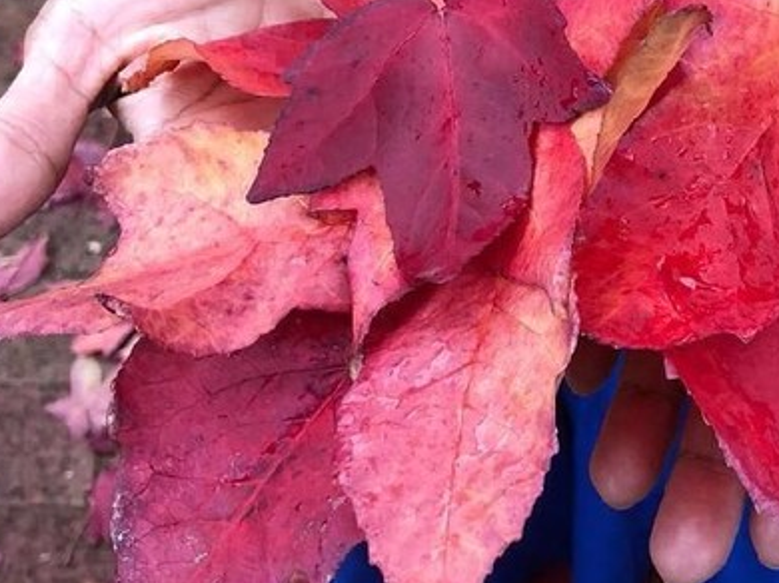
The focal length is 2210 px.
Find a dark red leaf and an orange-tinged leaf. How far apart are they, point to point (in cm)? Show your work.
Dark red leaf: pixel (430, 114), depth ≈ 55.3 cm
Orange-tinged leaf: pixel (466, 410), depth ≈ 53.0 cm
Difference across the image ≈ 7.3 cm
Depth difference = 55.3 - 53.0 = 2.3 cm
Distance = sqrt(difference across the image^2 + depth difference^2) = sqrt(7.3^2 + 2.3^2) = 7.7 cm
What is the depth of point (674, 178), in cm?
56.2
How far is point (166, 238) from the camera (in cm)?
56.2
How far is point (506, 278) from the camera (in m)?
0.546
